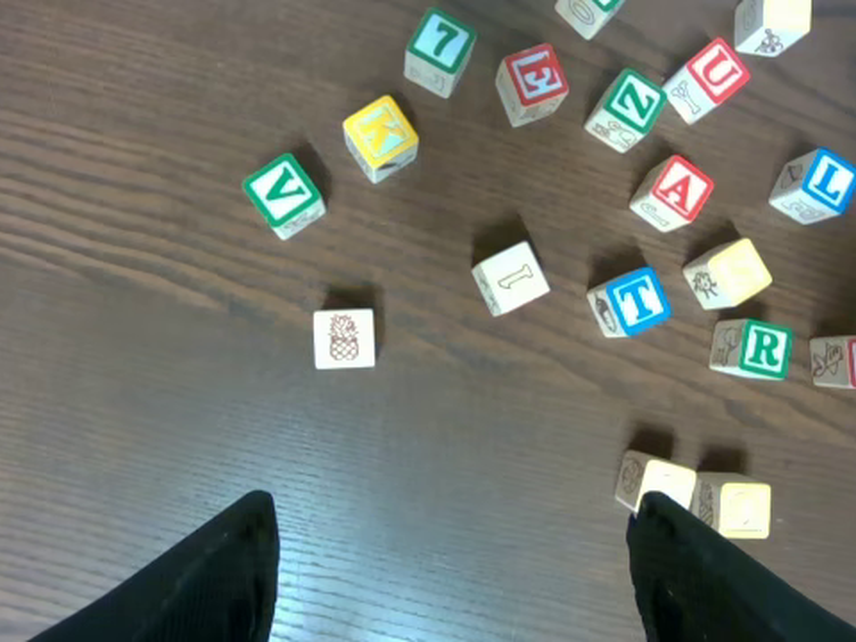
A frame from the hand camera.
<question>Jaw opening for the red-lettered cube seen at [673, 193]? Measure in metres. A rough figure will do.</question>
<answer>0.04</answer>
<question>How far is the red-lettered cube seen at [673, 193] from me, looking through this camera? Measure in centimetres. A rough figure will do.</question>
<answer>32</answer>
